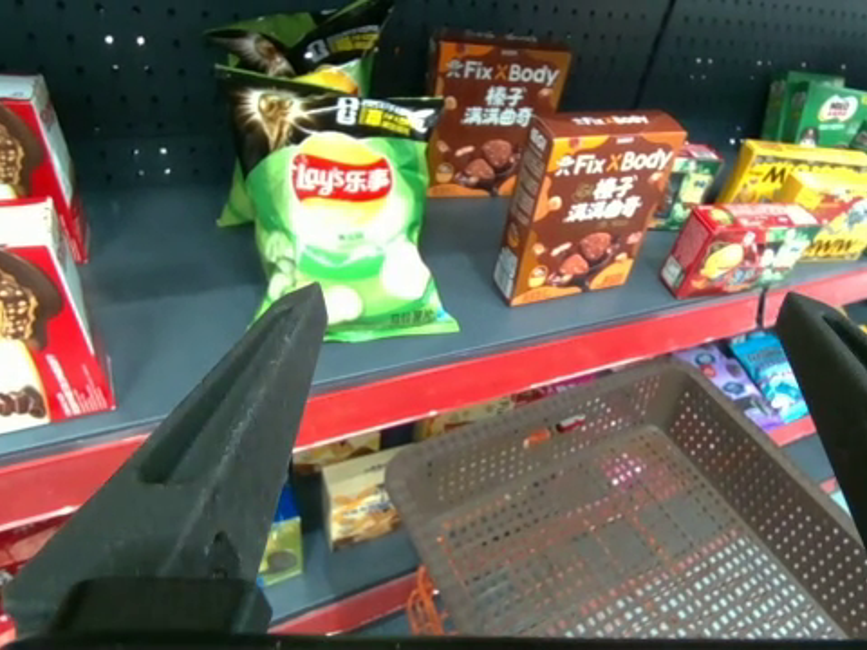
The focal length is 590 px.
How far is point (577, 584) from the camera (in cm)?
54.5
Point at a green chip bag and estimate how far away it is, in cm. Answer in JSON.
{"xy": [333, 145], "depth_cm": 46.1}
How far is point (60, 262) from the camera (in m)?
0.314
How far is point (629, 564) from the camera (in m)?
0.560
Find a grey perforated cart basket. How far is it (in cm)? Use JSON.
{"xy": [615, 517], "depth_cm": 59.3}
